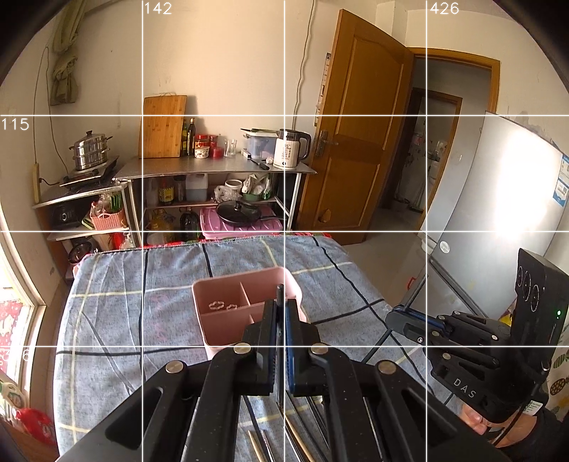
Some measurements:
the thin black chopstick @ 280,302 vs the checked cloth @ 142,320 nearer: The thin black chopstick.
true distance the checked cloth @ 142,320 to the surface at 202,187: 1.23 metres.
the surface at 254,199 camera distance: 1.58 metres.
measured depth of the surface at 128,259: 0.47 metres.
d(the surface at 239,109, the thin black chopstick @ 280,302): 1.59 metres.
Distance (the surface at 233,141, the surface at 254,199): 0.45 metres.
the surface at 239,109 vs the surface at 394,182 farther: The surface at 394,182.
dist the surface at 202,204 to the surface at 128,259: 1.06 metres.
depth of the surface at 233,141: 1.33 metres.
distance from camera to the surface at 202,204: 1.45 metres.
